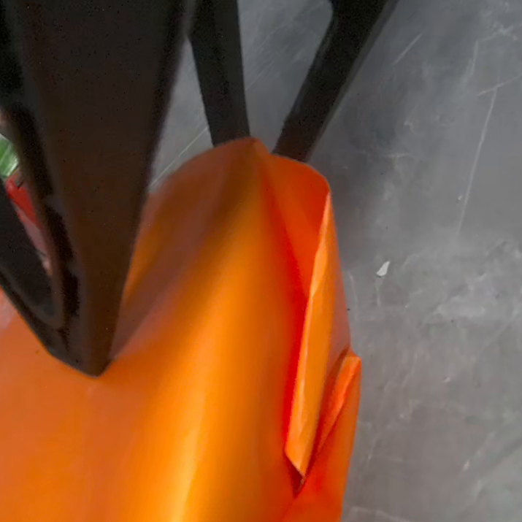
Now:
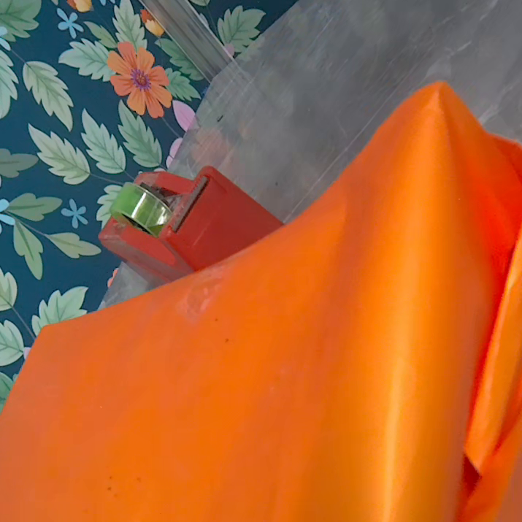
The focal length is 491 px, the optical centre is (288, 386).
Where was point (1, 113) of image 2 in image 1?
out of view
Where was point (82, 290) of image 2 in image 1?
out of view
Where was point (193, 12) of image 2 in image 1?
out of view
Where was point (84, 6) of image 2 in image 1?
out of view
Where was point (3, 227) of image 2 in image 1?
out of view
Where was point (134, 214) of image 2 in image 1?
out of view
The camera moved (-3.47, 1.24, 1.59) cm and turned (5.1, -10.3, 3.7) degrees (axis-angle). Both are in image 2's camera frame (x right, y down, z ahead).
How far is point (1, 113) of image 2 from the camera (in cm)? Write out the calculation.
Match in image 1: out of view, so can't triangulate
Estimated depth ≈ 52.6 cm
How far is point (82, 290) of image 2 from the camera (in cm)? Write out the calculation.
Match in image 1: out of view, so can't triangulate
Estimated depth ≈ 56.0 cm
